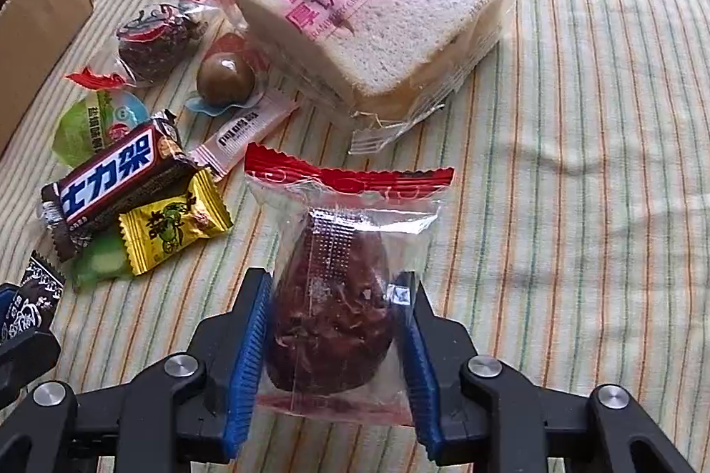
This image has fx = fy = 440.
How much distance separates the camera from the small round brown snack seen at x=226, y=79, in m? 0.188 m, roughly.
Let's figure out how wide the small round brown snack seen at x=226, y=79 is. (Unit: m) Looks like 0.028 m.
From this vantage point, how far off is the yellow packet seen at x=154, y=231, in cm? 16.8 cm.
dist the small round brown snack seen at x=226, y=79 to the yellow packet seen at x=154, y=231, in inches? Close to 2.8 in.
